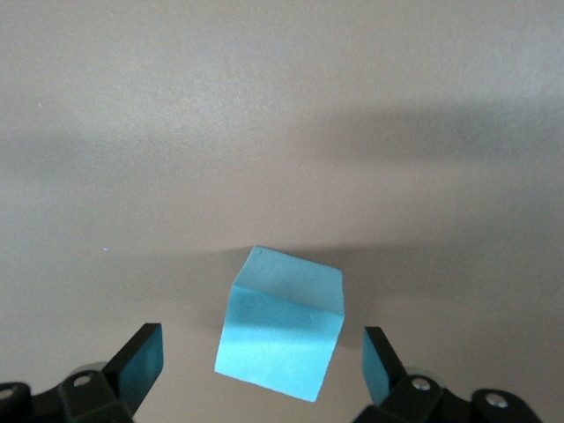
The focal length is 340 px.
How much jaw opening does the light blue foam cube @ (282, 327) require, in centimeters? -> My estimate is 6.1cm.
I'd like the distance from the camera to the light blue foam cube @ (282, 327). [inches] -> 7.2in, roughly.
